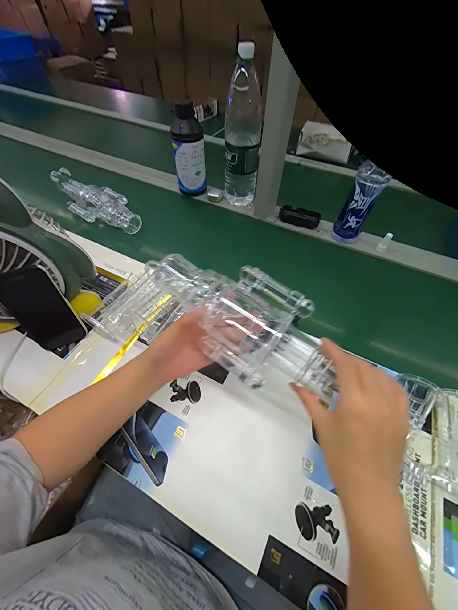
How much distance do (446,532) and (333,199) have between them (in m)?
0.91

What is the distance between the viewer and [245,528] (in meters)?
0.30

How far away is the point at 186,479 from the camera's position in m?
0.33

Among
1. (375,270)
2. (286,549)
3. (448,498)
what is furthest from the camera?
(375,270)

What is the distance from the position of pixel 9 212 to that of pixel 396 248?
790 mm

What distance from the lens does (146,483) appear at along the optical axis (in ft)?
1.06

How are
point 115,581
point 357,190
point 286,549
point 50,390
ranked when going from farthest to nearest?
point 357,190 > point 50,390 > point 286,549 > point 115,581

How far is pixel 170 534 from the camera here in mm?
407

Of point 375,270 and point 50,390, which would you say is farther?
point 375,270

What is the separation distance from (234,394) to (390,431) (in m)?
0.22

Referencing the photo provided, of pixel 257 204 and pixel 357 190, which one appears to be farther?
pixel 257 204

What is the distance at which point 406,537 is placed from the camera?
0.20 m

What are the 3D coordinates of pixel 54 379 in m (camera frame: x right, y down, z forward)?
(-0.294, 0.126, 0.400)

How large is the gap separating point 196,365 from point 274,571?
0.26 metres

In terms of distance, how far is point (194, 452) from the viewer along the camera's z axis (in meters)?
0.34

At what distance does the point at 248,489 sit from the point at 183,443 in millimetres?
108

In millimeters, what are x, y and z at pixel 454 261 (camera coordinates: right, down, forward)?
(560, -109, 588)

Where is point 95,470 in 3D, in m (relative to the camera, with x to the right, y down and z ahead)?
(-0.256, 0.318, 0.454)

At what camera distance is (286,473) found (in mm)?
334

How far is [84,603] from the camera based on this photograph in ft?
0.66

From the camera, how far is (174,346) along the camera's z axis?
0.29 m

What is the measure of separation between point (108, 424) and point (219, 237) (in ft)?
2.04

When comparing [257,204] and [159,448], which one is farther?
[257,204]
